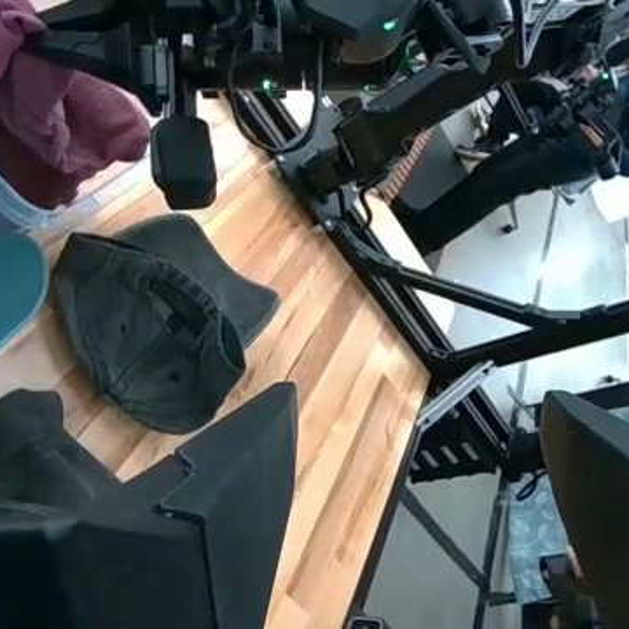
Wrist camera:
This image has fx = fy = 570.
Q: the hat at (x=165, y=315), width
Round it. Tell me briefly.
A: That'd be about 18 cm.
